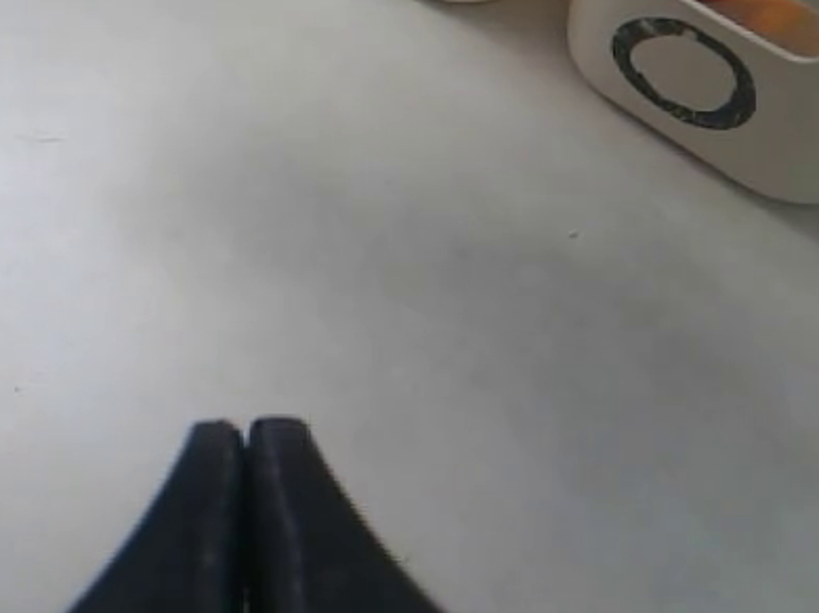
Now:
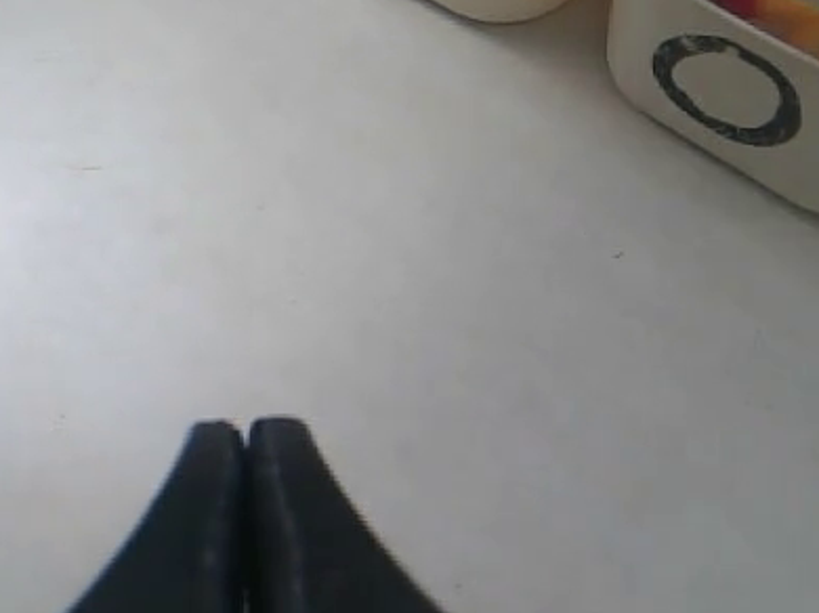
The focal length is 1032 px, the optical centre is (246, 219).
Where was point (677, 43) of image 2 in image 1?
[636, 25]
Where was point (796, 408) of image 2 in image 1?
[745, 388]
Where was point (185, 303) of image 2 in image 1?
[143, 278]
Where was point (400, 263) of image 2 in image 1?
[359, 241]
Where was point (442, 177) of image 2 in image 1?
[402, 156]
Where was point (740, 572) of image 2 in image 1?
[686, 548]
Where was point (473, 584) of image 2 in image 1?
[424, 560]
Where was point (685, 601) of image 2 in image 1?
[632, 577]
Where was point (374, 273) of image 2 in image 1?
[333, 251]
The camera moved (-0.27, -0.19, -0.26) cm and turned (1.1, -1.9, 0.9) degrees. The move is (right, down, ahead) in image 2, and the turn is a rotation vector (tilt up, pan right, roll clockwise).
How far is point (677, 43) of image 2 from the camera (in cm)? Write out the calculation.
Match in image 1: (636, 25)
Lens distortion: small
Without the rotation = (636, 25) rotated by (-1.1, 1.9, -0.9) degrees = (671, 37)
Disparity in x = 671 - 677 = -6 px, too small to triangulate
Depth by eye: about 43.9 cm
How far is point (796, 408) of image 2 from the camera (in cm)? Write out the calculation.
Match in image 1: (745, 388)
Lens distortion: small
Without the rotation = (745, 388) rotated by (-1.1, 1.9, -0.9) degrees = (792, 403)
Disparity in y = 403 - 408 = -5 px, too small to triangulate
Depth by eye: about 41.2 cm
